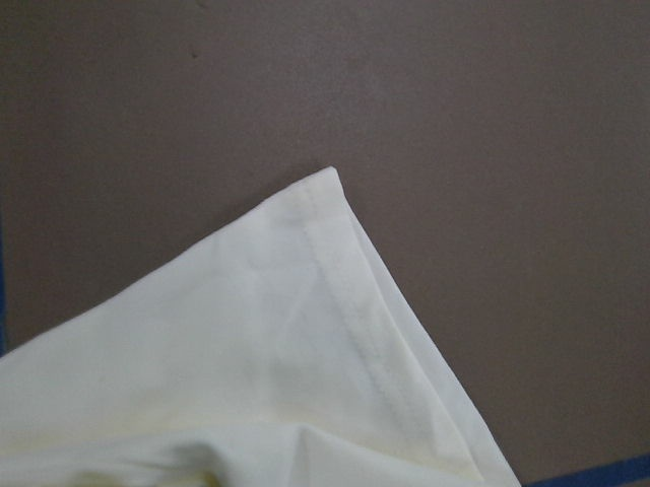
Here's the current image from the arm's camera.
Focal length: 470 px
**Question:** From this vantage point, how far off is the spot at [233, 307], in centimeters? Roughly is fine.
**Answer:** Roughly 16 cm

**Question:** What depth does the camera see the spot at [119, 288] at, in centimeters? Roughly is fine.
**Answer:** Roughly 16 cm

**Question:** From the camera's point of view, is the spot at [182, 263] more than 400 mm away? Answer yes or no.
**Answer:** No

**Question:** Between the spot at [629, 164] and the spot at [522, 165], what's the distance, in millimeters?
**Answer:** Roughly 58 mm

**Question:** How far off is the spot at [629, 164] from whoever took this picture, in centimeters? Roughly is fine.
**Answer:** Roughly 22 cm

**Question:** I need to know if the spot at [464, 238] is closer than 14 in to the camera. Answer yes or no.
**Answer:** Yes

